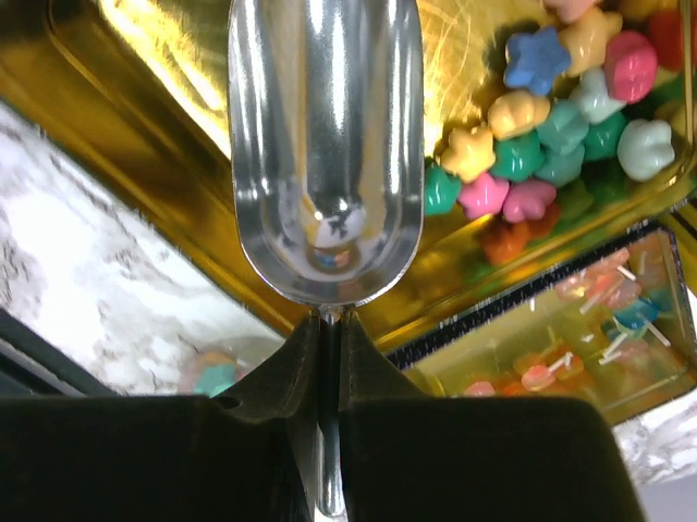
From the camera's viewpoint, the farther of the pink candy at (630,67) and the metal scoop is the pink candy.
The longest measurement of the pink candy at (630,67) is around 0.024 m.
